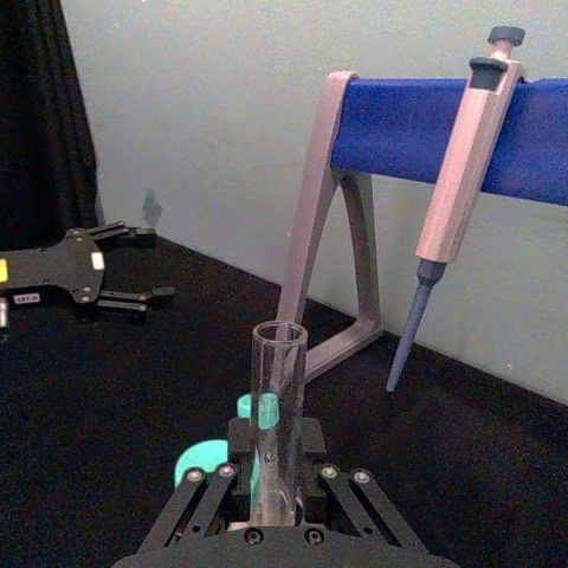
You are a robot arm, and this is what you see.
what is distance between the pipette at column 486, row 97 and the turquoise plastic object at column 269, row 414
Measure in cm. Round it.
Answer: 23 centimetres.
